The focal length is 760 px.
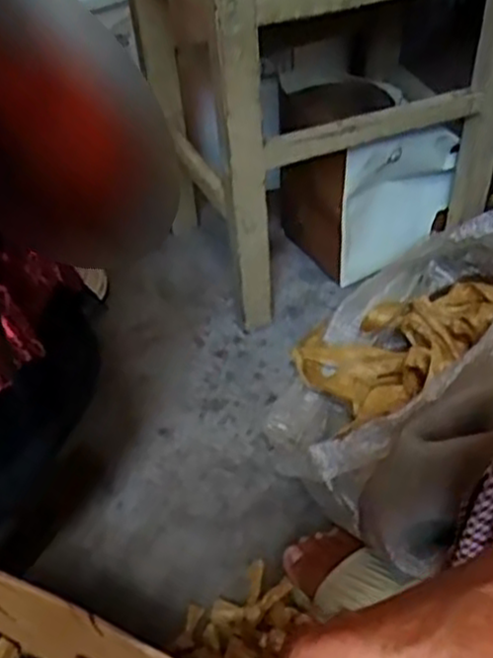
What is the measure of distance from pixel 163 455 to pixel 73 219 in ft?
1.226

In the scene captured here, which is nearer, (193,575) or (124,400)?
(193,575)

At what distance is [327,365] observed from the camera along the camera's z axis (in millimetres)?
875

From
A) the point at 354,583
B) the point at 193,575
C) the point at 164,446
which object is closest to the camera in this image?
the point at 354,583

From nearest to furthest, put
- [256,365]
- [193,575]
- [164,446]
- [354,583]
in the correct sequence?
[354,583], [193,575], [164,446], [256,365]

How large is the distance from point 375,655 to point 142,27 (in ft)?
2.617

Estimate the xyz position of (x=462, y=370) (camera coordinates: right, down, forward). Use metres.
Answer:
(0.201, 0.039, 0.699)

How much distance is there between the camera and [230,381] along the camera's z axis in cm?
89.8

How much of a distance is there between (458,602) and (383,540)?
0.434 metres

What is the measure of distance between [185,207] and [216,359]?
24.3 centimetres

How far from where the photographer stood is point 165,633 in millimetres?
722

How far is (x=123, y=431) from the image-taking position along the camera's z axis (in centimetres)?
83.5

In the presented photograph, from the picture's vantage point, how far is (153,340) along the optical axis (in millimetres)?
948

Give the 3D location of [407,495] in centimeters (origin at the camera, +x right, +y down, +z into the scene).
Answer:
(12.6, 13.1, 59.0)

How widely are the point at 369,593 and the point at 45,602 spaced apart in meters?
0.302

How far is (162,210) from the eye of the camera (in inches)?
41.89

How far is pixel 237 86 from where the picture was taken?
697 mm

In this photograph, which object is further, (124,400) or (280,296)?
(280,296)

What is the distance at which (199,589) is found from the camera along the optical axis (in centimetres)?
73.1

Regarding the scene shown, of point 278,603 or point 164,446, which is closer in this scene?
point 278,603

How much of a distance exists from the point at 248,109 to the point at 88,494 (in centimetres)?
41.1

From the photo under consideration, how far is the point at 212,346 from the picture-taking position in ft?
3.088

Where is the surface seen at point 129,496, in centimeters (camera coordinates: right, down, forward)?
(-11.9, 17.1, 79.0)
